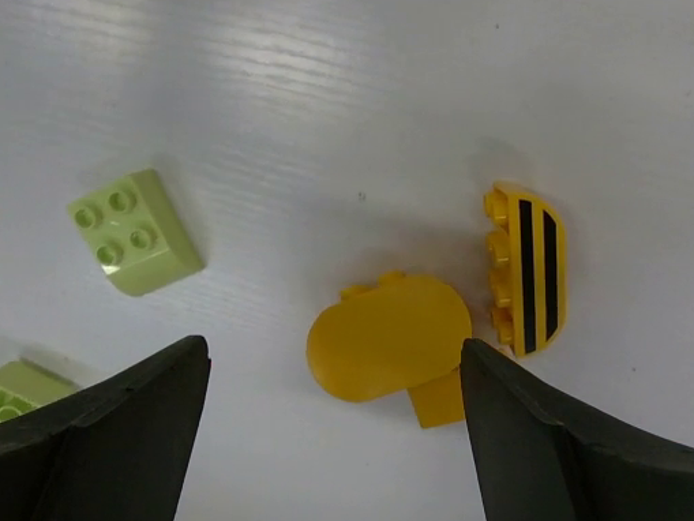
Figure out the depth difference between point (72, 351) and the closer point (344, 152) 0.037 m
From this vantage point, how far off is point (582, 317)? 0.225 m
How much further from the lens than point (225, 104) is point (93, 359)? 0.038 m
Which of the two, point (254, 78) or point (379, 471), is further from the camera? point (379, 471)
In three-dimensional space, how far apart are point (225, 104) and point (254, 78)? 0.015 m
